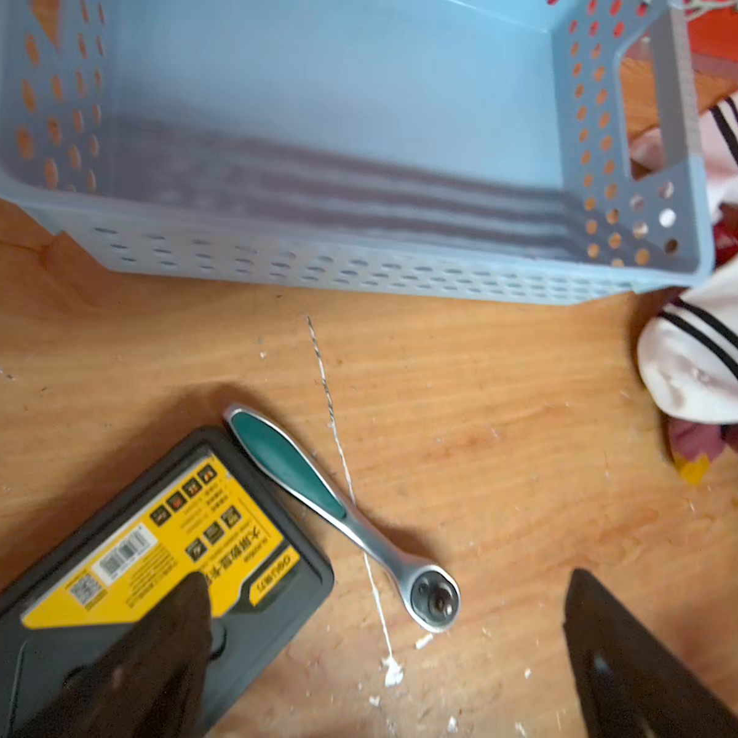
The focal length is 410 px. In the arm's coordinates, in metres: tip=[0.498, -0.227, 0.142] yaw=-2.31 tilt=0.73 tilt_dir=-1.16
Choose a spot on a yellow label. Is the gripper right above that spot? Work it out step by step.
Yellow label: at (289, 557)
Going straight down, the gripper lands at: (301, 511)
Error right in the picture ≈ -0.008 m
Error up in the picture ≈ -0.013 m
Picture right, in the arm's axes = (cos(yaw), sin(yaw)) = (cos(-2.31), sin(-2.31)) = (-0.674, -0.739)
Picture up, in the arm's axes = (-sin(yaw), cos(yaw)) = (0.739, -0.674)
Move = error right × picture right + error up × picture up = -0.008 × (-0.674, -0.739) + (-0.013) × (0.739, -0.674) = (-0.004, 0.015) m
Target = tip + move = (0.498, -0.227) + (-0.004, 0.015) = (0.494, -0.212) m
Distance to move = √((-0.004)² + 0.015²) = 0.016 m
Lined up (within 0.02 m)? 0.016 < 0.02, so yes
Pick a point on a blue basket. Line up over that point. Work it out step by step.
Blue basket: at (359, 144)
Going straight down, the gripper lands at: (301, 511)
Error right in the picture ≈ 0.024 m
Error up in the picture ≈ 0.187 m
Picture right, in the arm's axes = (cos(yaw), sin(yaw)) = (cos(-2.31), sin(-2.31)) = (-0.674, -0.739)
Picture up, in the arm's axes = (-sin(yaw), cos(yaw)) = (0.739, -0.674)
Move = error right × picture right + error up × picture up = 0.024 × (-0.674, -0.739) + 0.187 × (0.739, -0.674) = (0.122, -0.144) m
Target = tip + move = (0.498, -0.227) + (0.122, -0.144) = (0.620, -0.371) m
Distance to move = √(0.122² + (-0.144)²) = 0.189 m
Lined up already (within 0.02 m)? 0.189 ≥ 0.02, so no
